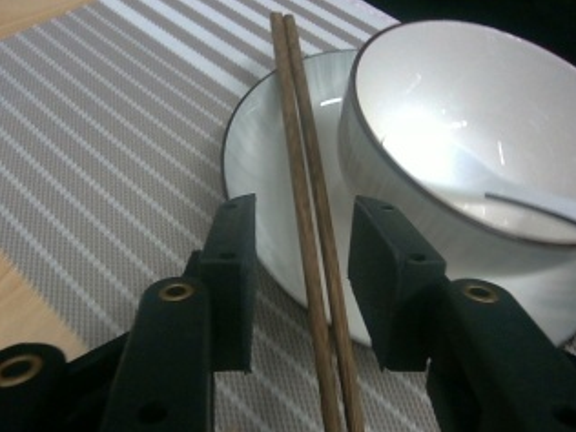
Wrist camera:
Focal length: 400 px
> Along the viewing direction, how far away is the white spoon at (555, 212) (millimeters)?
approx. 130 millimeters
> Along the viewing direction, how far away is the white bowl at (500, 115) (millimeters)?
approx. 186 millimeters
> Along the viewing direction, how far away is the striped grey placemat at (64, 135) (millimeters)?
approx. 207 millimeters
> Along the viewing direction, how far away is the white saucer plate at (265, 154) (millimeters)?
approx. 202 millimeters
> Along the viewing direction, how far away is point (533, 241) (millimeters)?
approx. 119 millimeters
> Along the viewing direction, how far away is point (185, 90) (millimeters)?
approx. 238 millimeters
